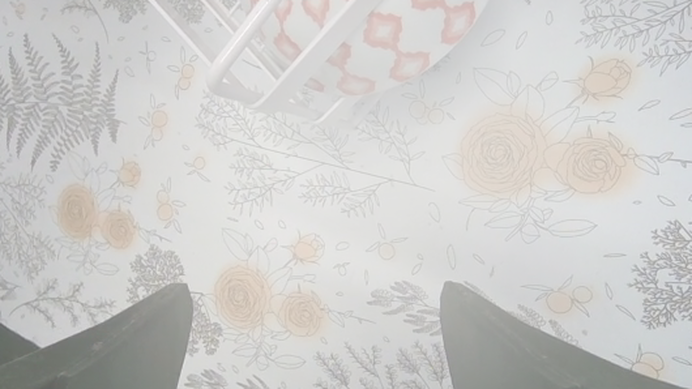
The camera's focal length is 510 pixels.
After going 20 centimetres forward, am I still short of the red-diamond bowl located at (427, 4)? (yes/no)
no
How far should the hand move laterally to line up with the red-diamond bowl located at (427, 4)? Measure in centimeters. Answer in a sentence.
The TCP must translate sideways to align with the red-diamond bowl located at (427, 4), by 3.9 centimetres to the right.
